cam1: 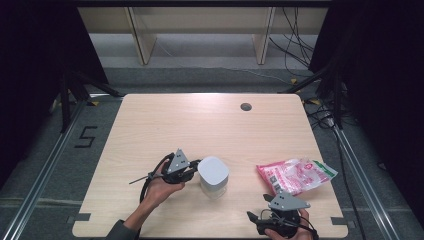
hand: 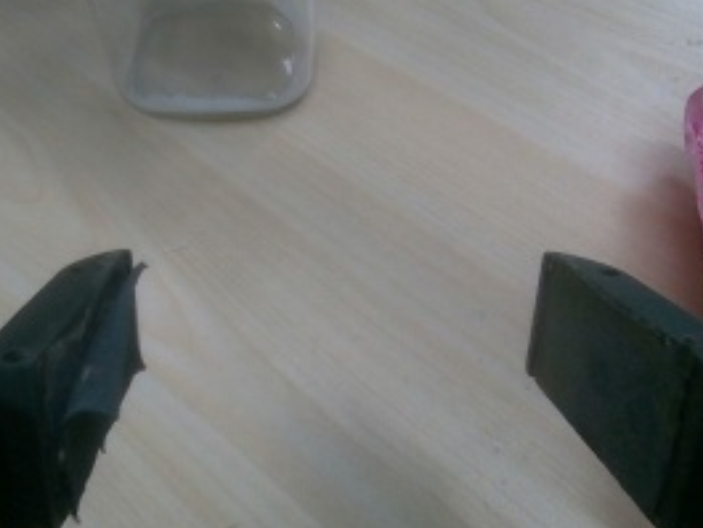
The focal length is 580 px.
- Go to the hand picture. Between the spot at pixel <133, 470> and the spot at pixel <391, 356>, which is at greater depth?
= spot at pixel <391, 356>
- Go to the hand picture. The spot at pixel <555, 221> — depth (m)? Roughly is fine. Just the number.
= 0.18
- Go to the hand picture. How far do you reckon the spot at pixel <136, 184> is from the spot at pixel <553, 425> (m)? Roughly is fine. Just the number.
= 0.14
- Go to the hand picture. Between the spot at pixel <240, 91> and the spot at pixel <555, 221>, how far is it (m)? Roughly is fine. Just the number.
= 0.12
